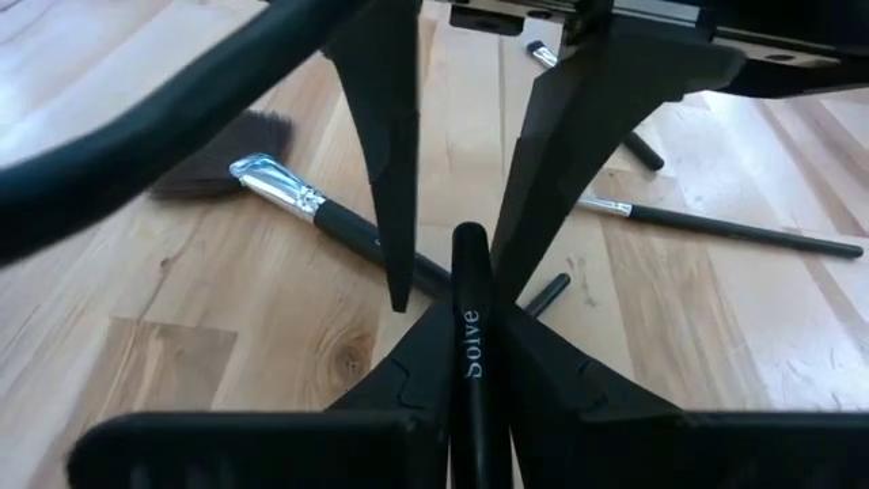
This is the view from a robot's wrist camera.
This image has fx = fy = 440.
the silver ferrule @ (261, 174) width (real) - 0.015 m
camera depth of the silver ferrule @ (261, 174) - 0.178 m
